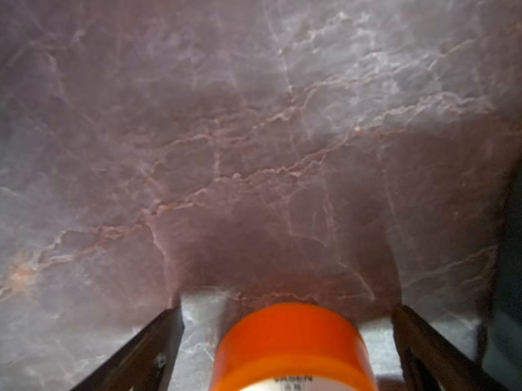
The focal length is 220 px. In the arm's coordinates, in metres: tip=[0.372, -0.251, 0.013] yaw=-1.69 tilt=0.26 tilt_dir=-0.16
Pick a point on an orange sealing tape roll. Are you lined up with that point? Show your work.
Orange sealing tape roll: pixel (293, 348)
Going straight down, the gripper lands at: (286, 318)
Offset right in the image ≈ 0.002 m
Offset up in the image ≈ 0.003 m
Image right, in the arm's axes = (cos(yaw), sin(yaw)) = (cos(-1.69), sin(-1.69)) = (-0.119, -0.993)
Image up, in the arm's axes = (-sin(yaw), cos(yaw)) = (0.993, -0.119)
Move = offset right × image right + offset up × image up = 0.002 × (-0.119, -0.993) + 0.003 × (0.993, -0.119) = (0.003, -0.002) m
New position = tip + move = (0.372, -0.251) + (0.003, -0.002) = (0.375, -0.253) m
Distance to move = √(0.003² + (-0.002)²) = 0.004 m
Lined up (within 0.02 m)? 0.004 < 0.02, so yes
